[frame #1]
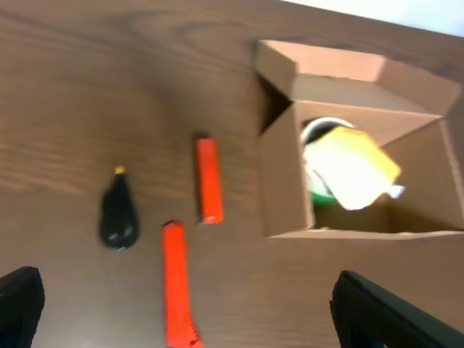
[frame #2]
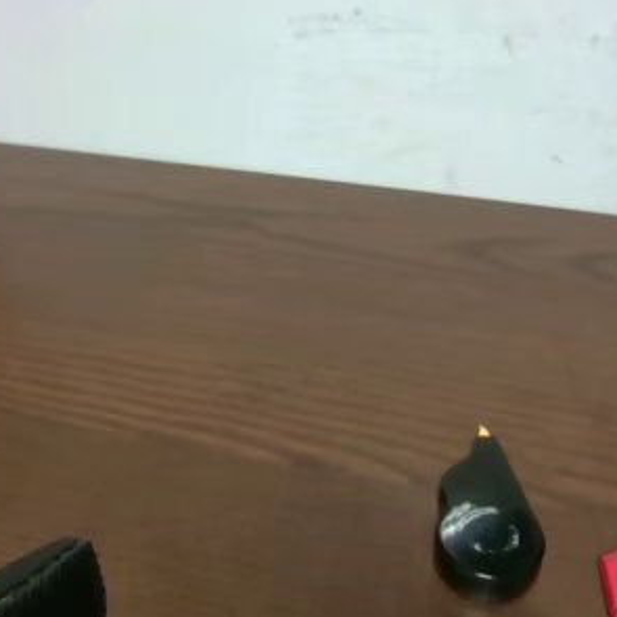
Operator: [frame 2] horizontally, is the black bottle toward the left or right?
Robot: Right
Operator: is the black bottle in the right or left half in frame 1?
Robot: Left
